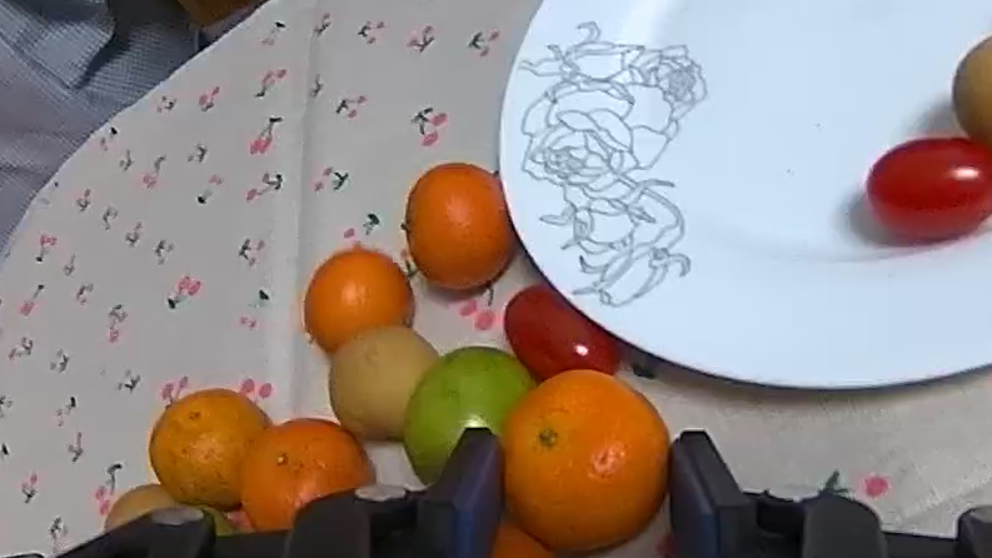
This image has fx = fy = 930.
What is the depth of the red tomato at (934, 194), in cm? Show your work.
Real size ≈ 2.0 cm
Endpoints: (931, 137), (937, 242)
Size in pixels = √((937 - 931)² + (242 - 137)²) = 105 px
Depth = focal length × real size / size in pixels = 930 × 2.0 / 105 = 17.7 cm
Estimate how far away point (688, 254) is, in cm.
19.6
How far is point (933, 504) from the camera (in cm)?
14.8
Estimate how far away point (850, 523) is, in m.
0.091
